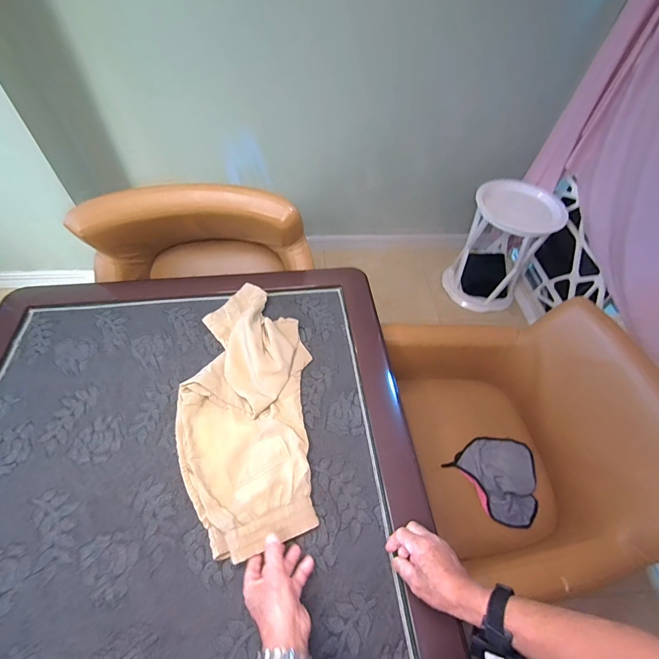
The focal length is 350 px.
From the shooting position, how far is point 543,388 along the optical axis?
0.957 m

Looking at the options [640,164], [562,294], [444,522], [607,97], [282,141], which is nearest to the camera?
[444,522]

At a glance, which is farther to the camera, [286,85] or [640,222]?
[286,85]

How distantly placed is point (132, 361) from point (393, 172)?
5.732 feet

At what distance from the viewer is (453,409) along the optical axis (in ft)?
3.581

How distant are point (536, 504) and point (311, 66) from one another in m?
2.002

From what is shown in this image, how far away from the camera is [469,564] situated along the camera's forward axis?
89.5 centimetres

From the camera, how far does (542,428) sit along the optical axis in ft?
3.167

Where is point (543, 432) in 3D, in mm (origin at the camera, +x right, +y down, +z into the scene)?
(592, 283, 963)

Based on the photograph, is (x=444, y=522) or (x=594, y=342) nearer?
(x=594, y=342)

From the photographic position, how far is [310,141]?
6.107ft

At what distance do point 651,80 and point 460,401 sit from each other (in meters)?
1.229

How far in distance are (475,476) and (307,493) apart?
53.4 cm

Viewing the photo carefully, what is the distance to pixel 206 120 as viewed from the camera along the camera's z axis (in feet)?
5.508

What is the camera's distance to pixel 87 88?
137.3 centimetres

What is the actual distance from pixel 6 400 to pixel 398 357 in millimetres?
1015

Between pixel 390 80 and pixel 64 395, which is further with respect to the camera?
pixel 390 80

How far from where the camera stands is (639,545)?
0.708 metres

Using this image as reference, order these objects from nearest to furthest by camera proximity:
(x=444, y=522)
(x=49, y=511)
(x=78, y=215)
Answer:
(x=49, y=511), (x=78, y=215), (x=444, y=522)

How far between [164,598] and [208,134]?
1.852m

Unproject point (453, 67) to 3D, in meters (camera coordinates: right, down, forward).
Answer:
(0.605, -1.280, 1.704)

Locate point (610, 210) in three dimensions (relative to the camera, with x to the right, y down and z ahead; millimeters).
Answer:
(1037, -441, 1286)

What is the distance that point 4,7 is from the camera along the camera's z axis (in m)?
1.097
